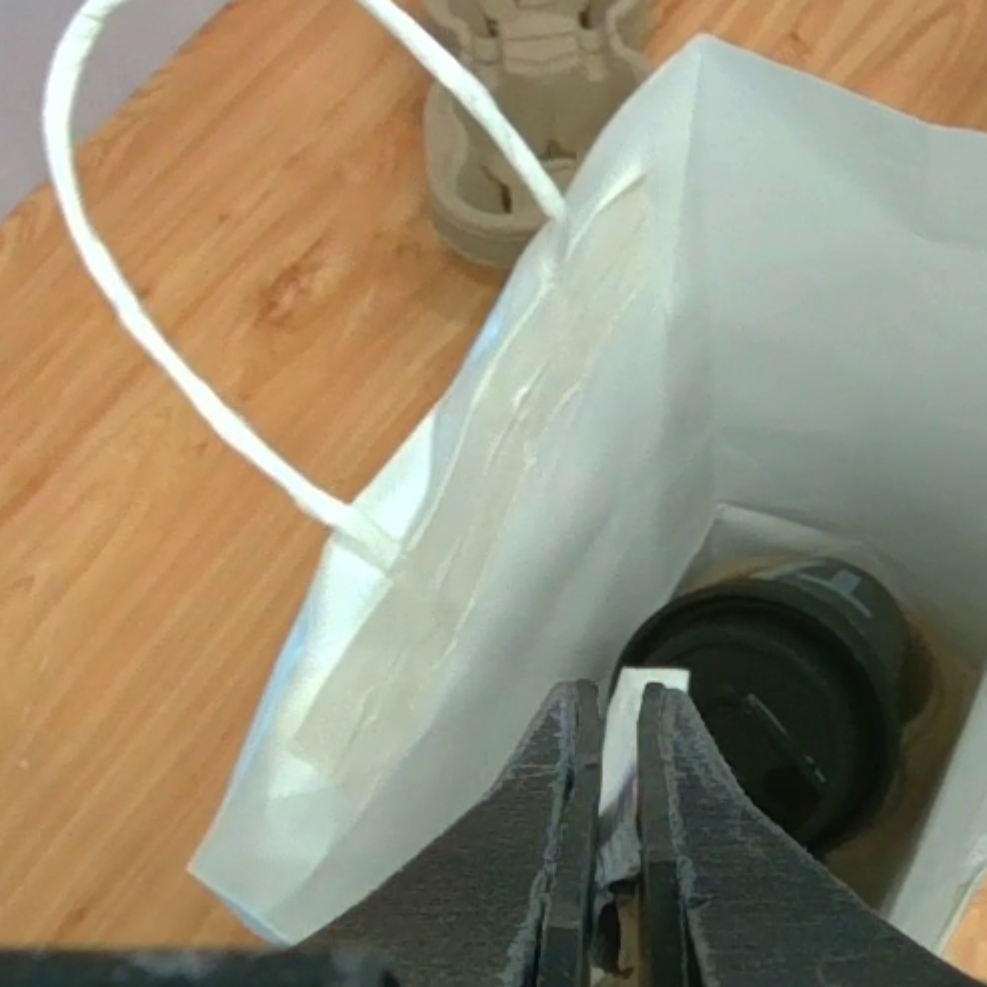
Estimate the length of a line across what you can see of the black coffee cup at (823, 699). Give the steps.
Real span ≈ 7.8 cm
Opposite edges: (715, 583), (894, 775)
Span in pixels = √((894 − 715)² + (775 − 583)²) = 262 px
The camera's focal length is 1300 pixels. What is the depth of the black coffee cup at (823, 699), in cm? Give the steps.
Depth = focal length × real span / span in pixels = 1300 × 7.8 / 262 = 38.7 cm
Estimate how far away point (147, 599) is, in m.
0.530
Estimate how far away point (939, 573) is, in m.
0.440
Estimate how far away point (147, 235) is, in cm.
61.7
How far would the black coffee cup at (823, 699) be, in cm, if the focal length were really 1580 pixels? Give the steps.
Depth = focal length × real span / span in pixels = 1580 × 7.8 / 262 = 47.0 cm
